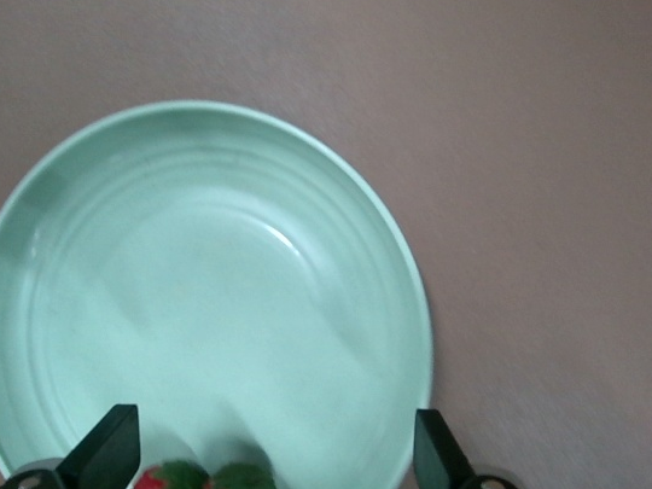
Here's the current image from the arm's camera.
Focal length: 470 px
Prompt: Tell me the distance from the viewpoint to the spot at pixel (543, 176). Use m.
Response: Maybe 0.195 m.

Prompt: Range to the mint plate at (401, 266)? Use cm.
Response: It's 18.2 cm away.

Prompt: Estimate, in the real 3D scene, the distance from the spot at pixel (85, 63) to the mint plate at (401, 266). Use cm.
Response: The distance is about 17.9 cm.

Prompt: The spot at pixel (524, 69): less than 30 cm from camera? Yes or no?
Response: Yes

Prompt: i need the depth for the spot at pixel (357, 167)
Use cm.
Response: About 20.5 cm from the camera.

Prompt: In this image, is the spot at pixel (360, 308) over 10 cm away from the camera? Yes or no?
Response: Yes

